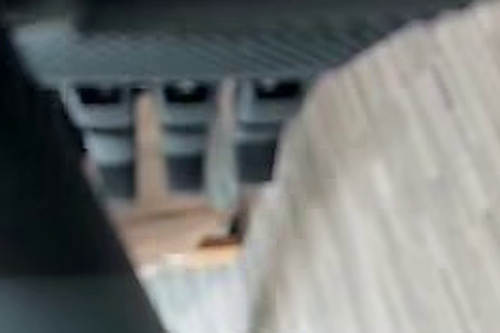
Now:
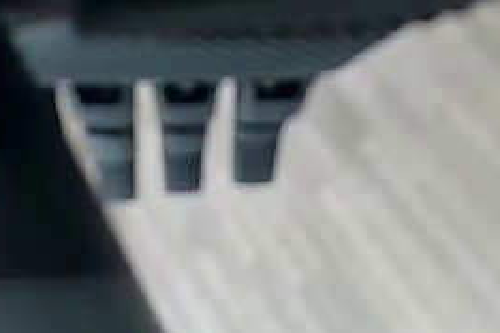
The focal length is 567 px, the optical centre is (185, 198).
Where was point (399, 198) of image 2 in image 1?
out of view
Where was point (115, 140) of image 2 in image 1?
on the gripper
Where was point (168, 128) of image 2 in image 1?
on the gripper
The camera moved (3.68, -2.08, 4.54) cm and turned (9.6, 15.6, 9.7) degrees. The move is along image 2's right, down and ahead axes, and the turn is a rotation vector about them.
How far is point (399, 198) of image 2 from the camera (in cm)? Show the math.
Same point in image 1: out of view, so can't triangulate
Estimated depth ≈ 82.7 cm
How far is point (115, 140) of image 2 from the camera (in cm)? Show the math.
Same point in image 1: it moves with the camera, so can't triangulate
Estimated depth ≈ 14.2 cm
